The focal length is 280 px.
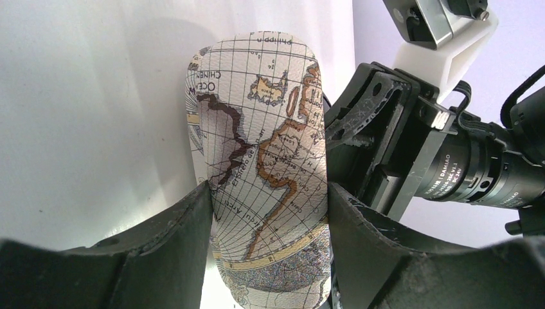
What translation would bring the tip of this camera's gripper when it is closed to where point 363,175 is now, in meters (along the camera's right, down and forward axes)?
(0.055, -0.006, 0.017)

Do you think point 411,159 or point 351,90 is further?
point 351,90

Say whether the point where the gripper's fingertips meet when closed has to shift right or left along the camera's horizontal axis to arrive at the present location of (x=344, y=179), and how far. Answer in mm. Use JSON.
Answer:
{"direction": "right", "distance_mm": 48}

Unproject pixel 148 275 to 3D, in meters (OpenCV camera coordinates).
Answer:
(-0.032, 0.030, 0.070)

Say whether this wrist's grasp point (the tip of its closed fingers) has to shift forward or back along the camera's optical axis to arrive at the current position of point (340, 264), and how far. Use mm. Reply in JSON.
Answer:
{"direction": "back", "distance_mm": 29}

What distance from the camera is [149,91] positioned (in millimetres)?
146

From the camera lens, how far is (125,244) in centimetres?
7.1

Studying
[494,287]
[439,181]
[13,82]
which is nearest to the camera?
[494,287]

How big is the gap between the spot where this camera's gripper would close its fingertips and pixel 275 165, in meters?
0.03

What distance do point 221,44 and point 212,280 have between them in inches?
6.11

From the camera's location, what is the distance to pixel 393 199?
0.528 ft

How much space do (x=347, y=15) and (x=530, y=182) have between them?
0.52 m

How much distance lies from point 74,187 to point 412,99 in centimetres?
16.3

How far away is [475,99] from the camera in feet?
2.03

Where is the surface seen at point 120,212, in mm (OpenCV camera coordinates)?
(-74, 26, 132)

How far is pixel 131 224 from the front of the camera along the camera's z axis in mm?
137

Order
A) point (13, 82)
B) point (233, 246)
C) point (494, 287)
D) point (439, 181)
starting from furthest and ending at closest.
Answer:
point (439, 181) → point (233, 246) → point (13, 82) → point (494, 287)

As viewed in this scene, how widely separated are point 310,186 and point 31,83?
0.12 metres

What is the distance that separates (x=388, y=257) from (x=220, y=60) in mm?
102

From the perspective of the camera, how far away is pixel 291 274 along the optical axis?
14.1 centimetres

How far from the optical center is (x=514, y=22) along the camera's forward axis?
1.807 feet

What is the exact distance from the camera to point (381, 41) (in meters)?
0.65

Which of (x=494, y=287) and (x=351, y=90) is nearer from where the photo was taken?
(x=494, y=287)

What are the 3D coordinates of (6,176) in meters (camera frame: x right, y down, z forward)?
(-0.092, 0.007, 0.094)

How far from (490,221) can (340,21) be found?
608 mm

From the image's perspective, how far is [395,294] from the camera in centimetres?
6.6

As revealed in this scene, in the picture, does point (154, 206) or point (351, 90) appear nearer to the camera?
point (154, 206)
